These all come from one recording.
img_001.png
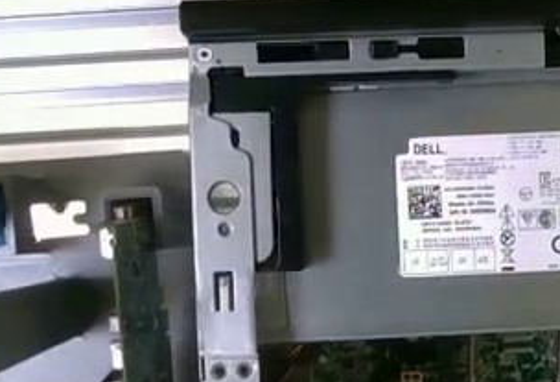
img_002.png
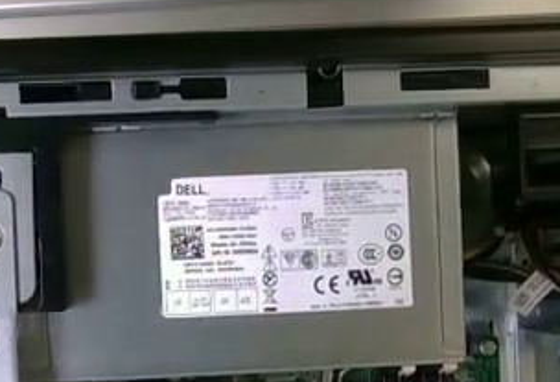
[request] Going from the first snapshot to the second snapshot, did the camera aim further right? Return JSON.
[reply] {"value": "yes"}
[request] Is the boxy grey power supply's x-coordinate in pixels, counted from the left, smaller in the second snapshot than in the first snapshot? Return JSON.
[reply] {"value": "yes"}
